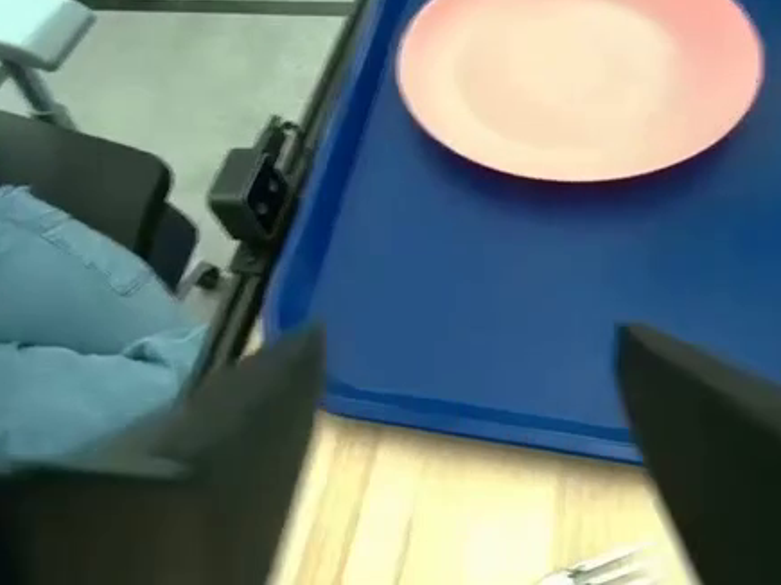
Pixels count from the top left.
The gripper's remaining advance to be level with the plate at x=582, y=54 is 15.2 inches.
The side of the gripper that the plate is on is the right.
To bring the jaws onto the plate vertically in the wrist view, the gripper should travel 1.9 inches up.
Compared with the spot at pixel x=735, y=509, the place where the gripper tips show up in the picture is higher.
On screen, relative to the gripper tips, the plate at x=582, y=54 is higher.
